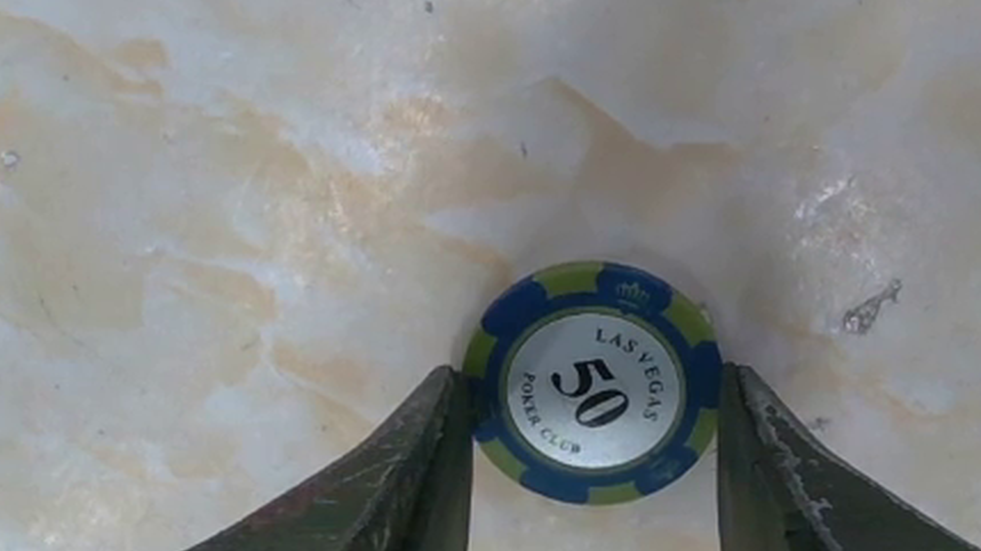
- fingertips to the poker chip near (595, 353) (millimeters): 6
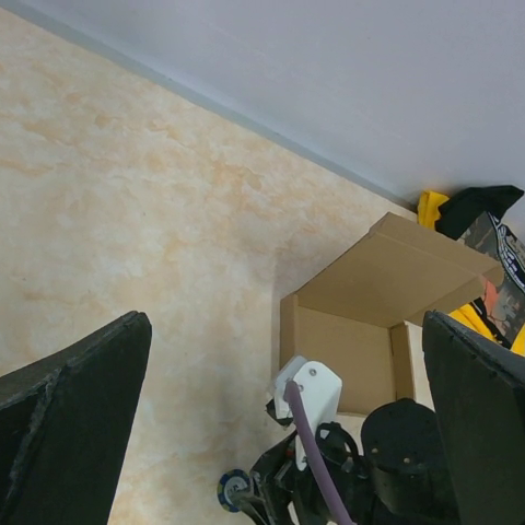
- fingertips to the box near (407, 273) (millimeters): 438
